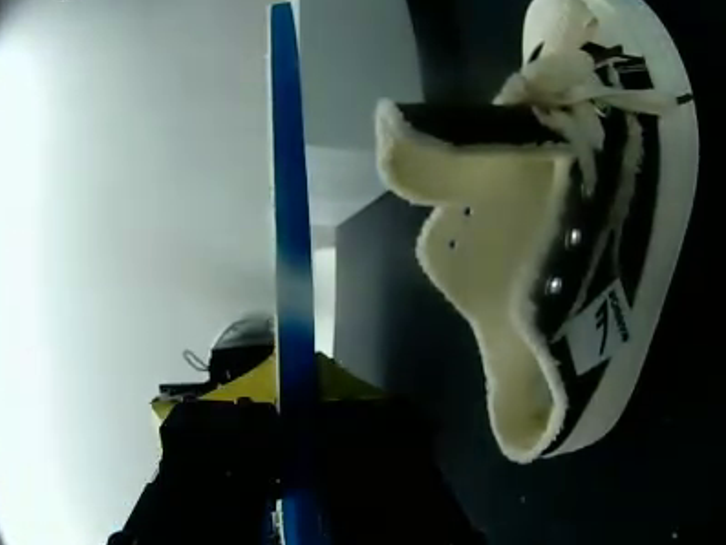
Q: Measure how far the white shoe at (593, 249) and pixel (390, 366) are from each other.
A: 39.2 centimetres
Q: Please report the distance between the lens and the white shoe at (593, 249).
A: 13.0 centimetres
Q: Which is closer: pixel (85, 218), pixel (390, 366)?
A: pixel (390, 366)
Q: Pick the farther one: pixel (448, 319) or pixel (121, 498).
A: pixel (121, 498)
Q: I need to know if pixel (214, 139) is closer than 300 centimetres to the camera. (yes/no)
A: yes
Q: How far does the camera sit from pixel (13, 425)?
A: 111.5 centimetres
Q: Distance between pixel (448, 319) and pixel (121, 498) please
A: 178.0 centimetres
